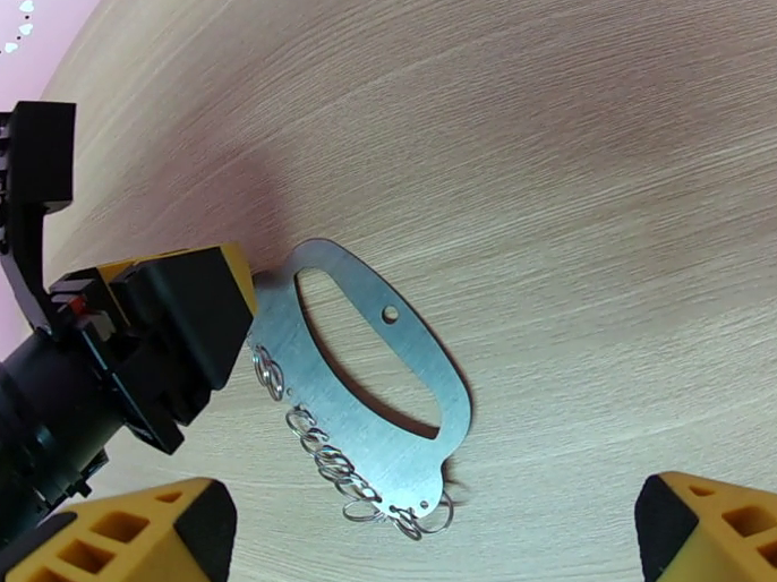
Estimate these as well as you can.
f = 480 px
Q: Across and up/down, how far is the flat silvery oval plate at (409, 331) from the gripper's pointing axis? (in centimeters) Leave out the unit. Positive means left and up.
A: (+1.1, -3.1)
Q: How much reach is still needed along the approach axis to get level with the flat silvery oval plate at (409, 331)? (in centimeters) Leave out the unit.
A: 11.5
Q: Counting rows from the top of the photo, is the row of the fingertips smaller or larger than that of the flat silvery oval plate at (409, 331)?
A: larger
